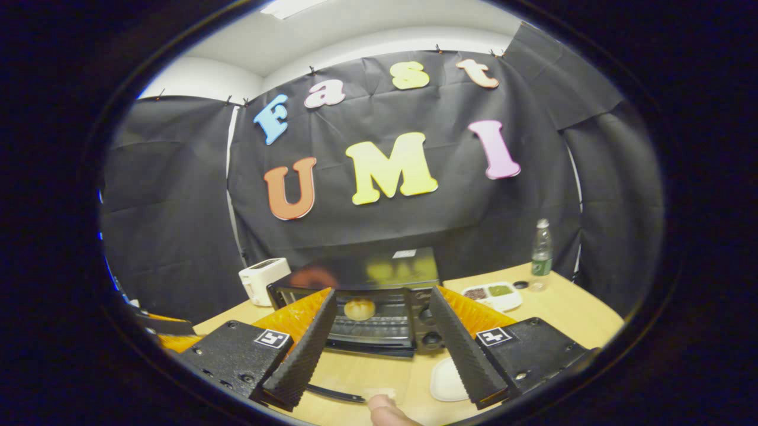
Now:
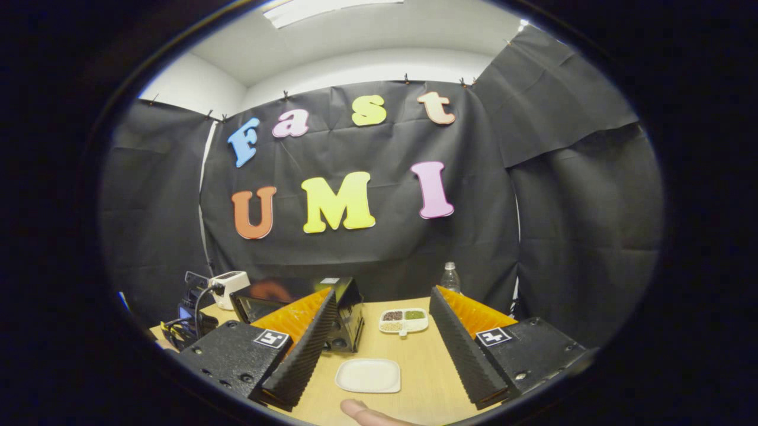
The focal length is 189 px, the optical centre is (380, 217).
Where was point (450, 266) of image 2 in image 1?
[543, 224]
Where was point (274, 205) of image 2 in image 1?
[315, 177]
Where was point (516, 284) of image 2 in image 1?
[578, 254]
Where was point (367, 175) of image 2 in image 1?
[421, 135]
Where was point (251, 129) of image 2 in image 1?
[279, 105]
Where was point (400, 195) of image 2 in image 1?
[461, 155]
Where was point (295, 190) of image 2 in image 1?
[339, 159]
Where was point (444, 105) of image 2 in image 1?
[484, 71]
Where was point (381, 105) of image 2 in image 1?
[421, 70]
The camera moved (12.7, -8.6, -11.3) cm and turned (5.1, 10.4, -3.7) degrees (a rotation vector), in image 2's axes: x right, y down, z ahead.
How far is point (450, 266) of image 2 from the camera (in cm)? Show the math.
In image 1: (543, 224)
Lens distortion: too large to triangulate
Depth ≈ 52.1 cm
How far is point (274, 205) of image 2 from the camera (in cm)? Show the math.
In image 1: (315, 177)
Lens distortion: too large to triangulate
Depth ≈ 86.6 cm
